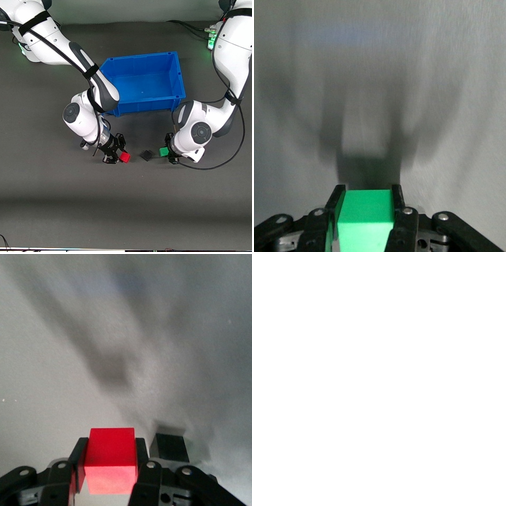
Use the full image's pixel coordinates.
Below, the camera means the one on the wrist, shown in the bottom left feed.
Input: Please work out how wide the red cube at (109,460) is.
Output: 3.4 cm
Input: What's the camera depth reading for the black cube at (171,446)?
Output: 22.1 cm
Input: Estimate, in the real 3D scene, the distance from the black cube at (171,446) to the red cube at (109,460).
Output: 11.3 cm
